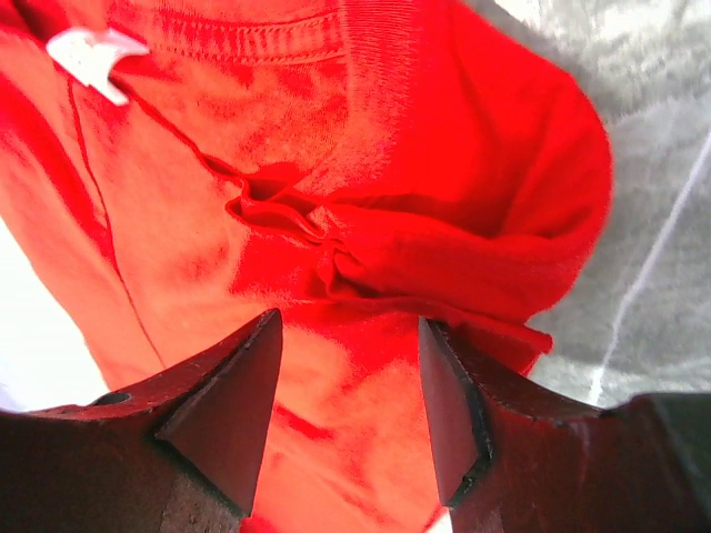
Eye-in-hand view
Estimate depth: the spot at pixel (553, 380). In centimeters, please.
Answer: Around 13.9 centimeters.
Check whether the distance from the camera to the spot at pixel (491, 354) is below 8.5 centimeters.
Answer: No
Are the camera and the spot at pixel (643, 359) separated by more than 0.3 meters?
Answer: No
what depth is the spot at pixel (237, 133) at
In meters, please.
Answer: 0.141 meters.
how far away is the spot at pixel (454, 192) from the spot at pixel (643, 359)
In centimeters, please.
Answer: 7.0 centimeters or so.
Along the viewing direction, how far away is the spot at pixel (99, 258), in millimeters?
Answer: About 229 millimeters from the camera.
